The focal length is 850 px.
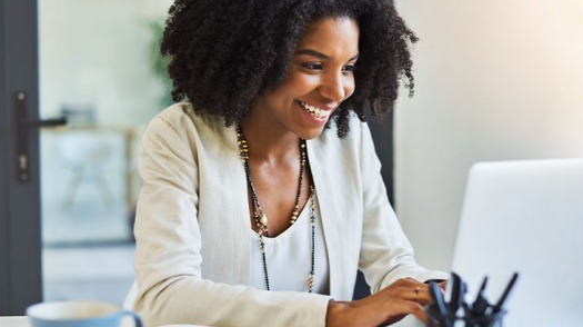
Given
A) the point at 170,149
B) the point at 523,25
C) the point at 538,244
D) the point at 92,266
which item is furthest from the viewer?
the point at 92,266

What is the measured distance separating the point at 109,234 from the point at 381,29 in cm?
154

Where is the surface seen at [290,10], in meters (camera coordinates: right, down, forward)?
(0.00, -0.28, 1.56)

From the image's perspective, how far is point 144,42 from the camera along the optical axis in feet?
9.35

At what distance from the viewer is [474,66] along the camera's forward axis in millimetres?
2530

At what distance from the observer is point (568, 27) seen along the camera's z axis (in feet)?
7.86

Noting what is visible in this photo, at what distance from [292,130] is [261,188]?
0.43 feet

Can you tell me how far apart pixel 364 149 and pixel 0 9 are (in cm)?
149

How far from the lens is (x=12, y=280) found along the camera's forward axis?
107 inches

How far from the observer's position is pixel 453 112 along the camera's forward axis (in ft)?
8.50

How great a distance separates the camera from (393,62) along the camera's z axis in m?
1.72

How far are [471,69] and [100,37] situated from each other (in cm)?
122

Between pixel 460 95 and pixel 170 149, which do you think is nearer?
pixel 170 149

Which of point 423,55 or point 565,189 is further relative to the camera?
point 423,55

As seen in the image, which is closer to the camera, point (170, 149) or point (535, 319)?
point (535, 319)

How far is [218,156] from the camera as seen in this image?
1.58m

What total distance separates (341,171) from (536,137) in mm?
976

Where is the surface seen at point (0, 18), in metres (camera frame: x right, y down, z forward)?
(-0.92, -0.46, 2.69)

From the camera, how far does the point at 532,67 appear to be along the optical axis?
244 cm

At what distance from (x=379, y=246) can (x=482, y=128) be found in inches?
37.8

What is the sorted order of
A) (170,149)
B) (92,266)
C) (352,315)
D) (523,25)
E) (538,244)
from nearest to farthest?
(538,244) < (352,315) < (170,149) < (523,25) < (92,266)

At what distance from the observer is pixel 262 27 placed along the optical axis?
156cm

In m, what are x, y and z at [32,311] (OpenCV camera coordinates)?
(-0.25, 0.15, 0.84)
